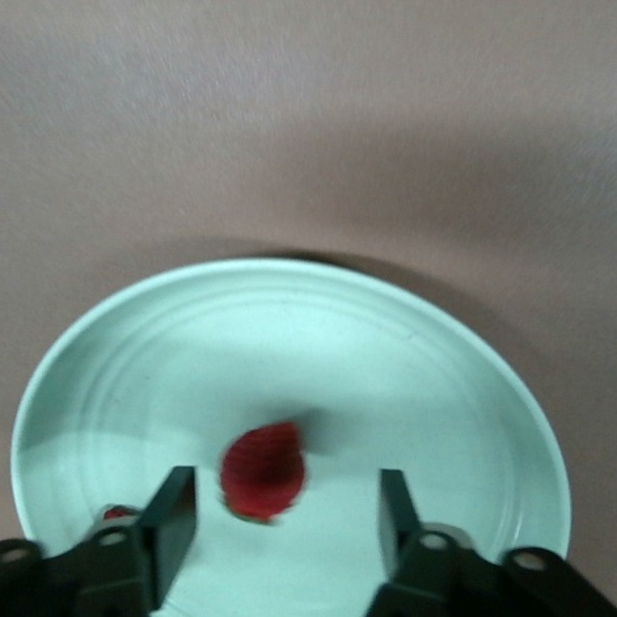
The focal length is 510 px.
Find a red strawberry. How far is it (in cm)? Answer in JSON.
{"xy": [263, 470], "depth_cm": 17.2}
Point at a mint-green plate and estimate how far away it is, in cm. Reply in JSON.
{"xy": [199, 354], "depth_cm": 18.5}
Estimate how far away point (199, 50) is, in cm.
15.5
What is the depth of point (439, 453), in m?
0.19
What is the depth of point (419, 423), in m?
0.19
